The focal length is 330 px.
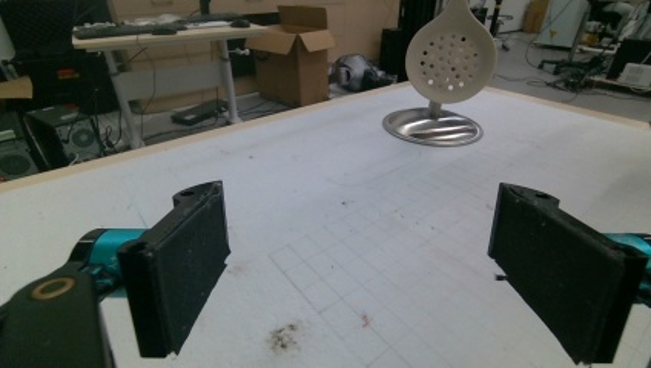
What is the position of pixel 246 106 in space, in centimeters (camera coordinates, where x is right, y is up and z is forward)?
(-59.3, 58.0, 249.0)

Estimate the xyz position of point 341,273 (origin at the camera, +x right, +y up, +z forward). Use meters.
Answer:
(0.012, -0.070, 0.261)

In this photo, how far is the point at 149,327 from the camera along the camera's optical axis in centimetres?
6.2

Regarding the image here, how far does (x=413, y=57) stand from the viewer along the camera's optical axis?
1.492ft

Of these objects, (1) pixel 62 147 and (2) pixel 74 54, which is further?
(2) pixel 74 54

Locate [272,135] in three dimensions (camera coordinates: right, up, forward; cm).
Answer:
(-7.8, 7.1, 49.0)

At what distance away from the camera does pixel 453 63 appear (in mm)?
441

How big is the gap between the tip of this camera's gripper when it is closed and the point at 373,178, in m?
0.274

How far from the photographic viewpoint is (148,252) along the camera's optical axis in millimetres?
60

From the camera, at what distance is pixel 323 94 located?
2494mm

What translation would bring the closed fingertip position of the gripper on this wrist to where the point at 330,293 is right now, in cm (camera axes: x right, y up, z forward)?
(-0.6, -7.3, 13.1)

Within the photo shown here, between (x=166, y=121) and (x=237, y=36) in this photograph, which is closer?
(x=237, y=36)

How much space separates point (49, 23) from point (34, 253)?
8.876ft

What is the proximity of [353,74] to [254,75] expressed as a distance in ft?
2.632

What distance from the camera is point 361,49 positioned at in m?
3.102

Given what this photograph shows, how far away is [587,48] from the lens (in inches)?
135.87

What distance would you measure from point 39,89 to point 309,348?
2.820 m

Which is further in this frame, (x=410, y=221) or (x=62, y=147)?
(x=62, y=147)

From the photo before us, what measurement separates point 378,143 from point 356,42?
286.2cm

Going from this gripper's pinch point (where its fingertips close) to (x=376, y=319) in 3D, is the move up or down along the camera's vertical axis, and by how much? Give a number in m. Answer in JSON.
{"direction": "down", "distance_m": 0.084}

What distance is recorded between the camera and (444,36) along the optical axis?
17.01 inches

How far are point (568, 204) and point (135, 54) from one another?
2236mm

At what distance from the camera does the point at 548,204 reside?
3.29 inches

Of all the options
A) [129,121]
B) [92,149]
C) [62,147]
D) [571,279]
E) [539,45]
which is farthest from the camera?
[539,45]

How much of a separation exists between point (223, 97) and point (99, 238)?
252.8 centimetres

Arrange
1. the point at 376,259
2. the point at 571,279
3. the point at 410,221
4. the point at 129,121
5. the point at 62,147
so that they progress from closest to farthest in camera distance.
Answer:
1. the point at 571,279
2. the point at 376,259
3. the point at 410,221
4. the point at 62,147
5. the point at 129,121

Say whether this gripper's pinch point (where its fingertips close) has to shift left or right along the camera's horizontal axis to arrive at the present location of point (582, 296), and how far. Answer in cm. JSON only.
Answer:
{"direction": "right", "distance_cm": 4.2}
